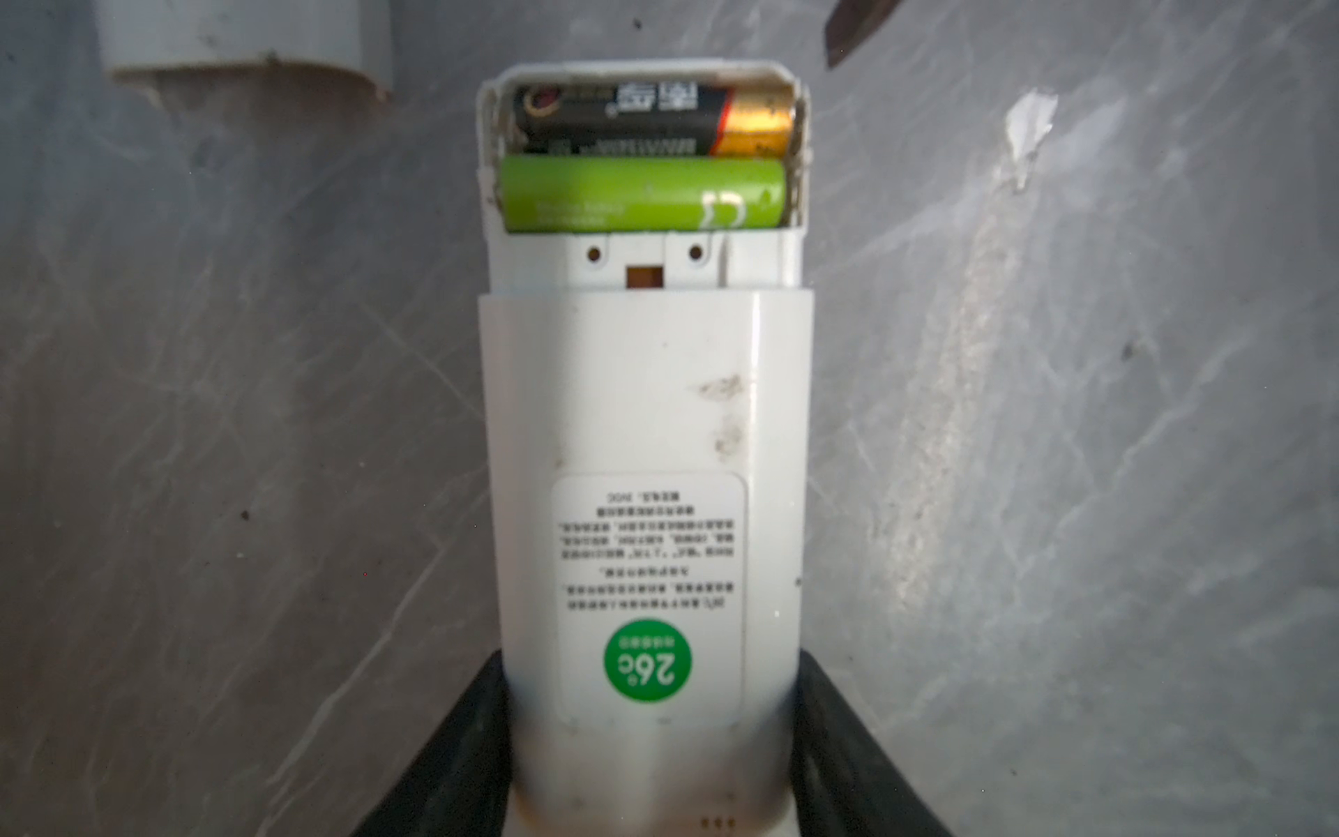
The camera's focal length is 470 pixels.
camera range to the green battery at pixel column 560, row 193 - 0.071 metres
